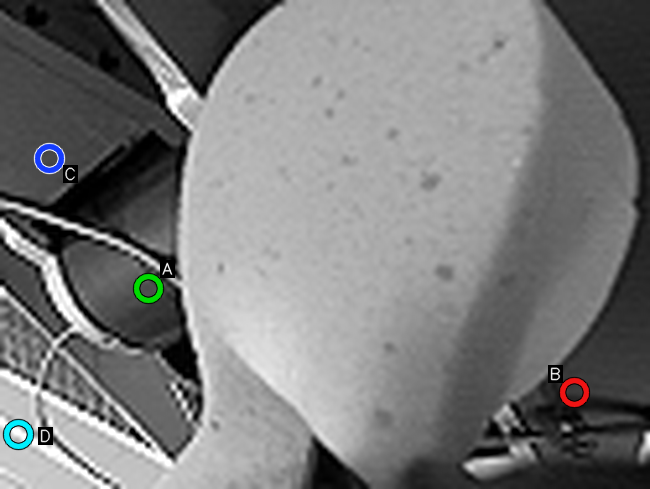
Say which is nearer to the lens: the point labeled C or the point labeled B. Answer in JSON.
{"result": "point labeled C"}
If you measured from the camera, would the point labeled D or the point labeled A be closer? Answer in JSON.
{"result": "point labeled A"}
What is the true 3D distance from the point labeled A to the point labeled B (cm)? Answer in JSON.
{"result_cm": 23.5}
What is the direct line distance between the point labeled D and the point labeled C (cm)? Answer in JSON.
{"result_cm": 103.5}
